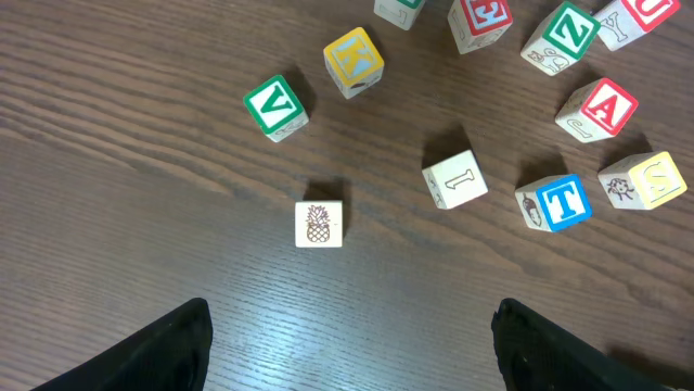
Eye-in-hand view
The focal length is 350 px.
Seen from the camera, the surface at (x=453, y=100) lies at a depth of 260 mm.
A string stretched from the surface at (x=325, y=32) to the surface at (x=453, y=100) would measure 107 mm.
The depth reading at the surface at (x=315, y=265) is 259 mm.
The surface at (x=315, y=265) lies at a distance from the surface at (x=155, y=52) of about 197 mm.
